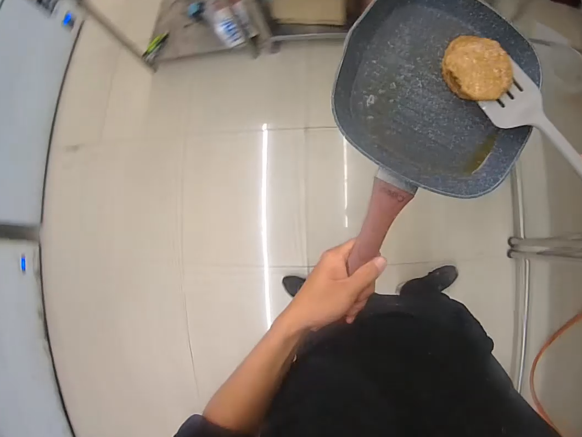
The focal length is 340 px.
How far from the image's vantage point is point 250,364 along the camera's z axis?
14.54 inches

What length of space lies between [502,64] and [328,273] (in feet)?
1.033

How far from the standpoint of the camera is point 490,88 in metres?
0.313

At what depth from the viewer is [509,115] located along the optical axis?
0.317m

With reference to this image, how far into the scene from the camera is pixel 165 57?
169.3cm

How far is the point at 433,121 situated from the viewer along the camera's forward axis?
372mm

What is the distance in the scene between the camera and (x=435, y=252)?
1.394m

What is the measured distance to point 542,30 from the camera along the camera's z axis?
1282 mm

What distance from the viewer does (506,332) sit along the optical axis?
4.361ft

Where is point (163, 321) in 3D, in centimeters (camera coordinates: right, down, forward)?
(-65.7, 51.7, 156.2)

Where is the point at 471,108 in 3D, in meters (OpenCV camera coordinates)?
(0.224, -0.138, 0.366)

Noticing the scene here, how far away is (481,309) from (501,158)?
1.288 m

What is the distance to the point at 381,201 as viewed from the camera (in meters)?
0.369

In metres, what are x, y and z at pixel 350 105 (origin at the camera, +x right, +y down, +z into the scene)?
(0.067, -0.131, 0.370)

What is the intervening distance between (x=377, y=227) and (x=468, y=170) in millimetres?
144
